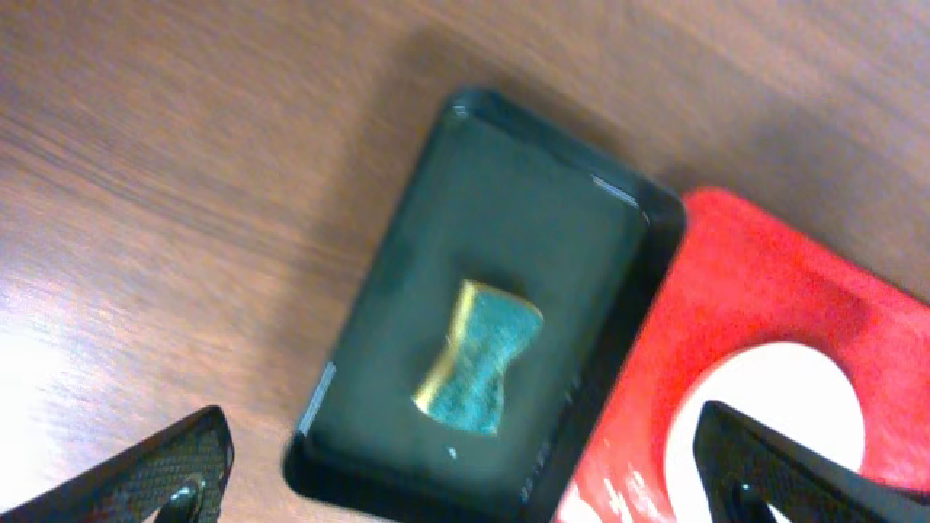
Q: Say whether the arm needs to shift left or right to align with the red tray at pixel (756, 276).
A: Right
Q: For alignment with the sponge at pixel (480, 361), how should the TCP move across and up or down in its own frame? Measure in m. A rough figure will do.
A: Right 0.01 m; down 0.12 m
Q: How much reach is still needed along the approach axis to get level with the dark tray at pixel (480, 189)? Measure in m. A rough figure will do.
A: 0.24 m
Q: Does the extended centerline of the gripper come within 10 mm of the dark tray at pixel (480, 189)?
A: No
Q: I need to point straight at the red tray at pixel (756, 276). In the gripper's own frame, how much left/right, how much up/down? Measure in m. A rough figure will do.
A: Right 0.24 m; down 0.11 m
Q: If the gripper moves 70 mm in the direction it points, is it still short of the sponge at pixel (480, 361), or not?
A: Yes
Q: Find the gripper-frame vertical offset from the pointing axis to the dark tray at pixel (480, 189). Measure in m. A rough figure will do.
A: Down 0.03 m
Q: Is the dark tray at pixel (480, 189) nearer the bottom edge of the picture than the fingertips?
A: No
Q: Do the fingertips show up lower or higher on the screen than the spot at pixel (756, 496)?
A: Higher
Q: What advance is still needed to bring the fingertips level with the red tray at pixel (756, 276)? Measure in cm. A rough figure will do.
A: 27 cm
